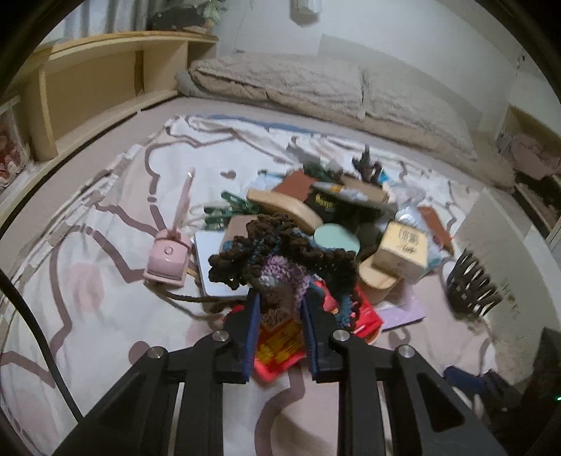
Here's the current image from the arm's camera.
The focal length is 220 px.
Query: From this vantage point, how far off is point (210, 137)? Use mm. Return JSON.
Result: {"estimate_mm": 395}
Query: Less than 40 mm between the lens and point (385, 351)? Return JSON.
Result: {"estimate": false}
Query: How much distance separates the camera from point (202, 228)? Use mm. Return JSON.
Result: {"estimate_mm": 223}
Query: The red snack packet @ (281, 346) closer than point (395, 216)? Return JSON.
Result: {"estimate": true}
Query: Please compare point (99, 237) and point (419, 218) and say which is nearer to the camera. Return JSON.
Result: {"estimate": "point (99, 237)"}
Query: Depth estimate for point (311, 341), please. Use mm. Return JSON.
Result: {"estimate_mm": 78}
